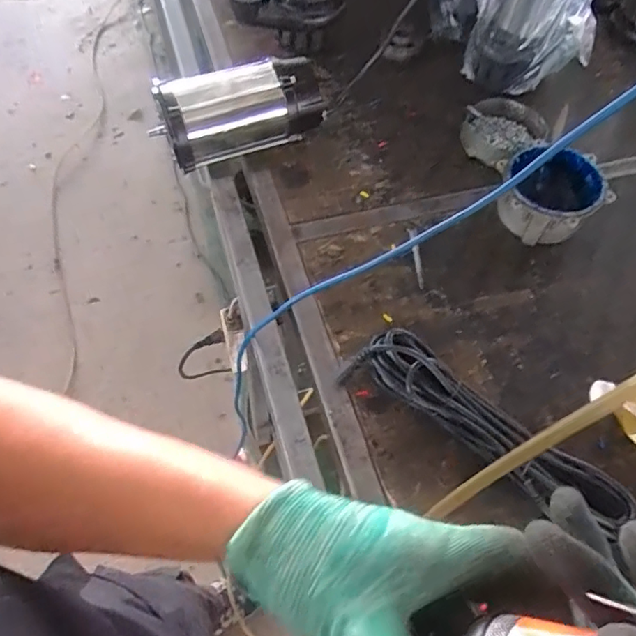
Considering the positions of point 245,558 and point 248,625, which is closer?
point 245,558

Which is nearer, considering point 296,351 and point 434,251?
point 434,251

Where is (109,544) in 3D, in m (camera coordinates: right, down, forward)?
(-0.123, 0.134, 0.306)

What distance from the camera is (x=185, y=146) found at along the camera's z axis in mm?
836

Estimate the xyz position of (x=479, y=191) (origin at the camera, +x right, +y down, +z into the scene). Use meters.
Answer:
(0.274, -0.215, 0.881)

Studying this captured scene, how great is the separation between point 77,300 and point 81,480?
5.262 ft

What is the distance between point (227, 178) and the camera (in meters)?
0.912

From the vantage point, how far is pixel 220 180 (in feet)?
2.993

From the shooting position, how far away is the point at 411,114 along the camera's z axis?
1002 mm

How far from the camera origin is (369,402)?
26.86 inches

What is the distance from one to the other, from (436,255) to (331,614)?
65.1 centimetres

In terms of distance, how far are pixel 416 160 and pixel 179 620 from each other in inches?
30.26

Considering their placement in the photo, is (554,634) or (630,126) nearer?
(554,634)

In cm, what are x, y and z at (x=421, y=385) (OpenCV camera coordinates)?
(12.9, 8.4, 64.6)

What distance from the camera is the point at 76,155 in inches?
81.38

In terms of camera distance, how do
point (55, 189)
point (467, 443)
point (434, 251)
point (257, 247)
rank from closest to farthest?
1. point (467, 443)
2. point (434, 251)
3. point (257, 247)
4. point (55, 189)

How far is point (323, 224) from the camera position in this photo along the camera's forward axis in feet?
2.744

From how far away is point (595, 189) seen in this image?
80.5 centimetres

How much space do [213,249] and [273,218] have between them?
0.948 m

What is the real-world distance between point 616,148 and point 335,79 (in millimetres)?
554

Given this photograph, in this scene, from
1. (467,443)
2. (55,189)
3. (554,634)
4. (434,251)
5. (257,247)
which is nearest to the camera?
(554,634)

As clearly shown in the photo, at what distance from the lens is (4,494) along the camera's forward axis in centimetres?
30.0

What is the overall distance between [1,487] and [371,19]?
1.584 m
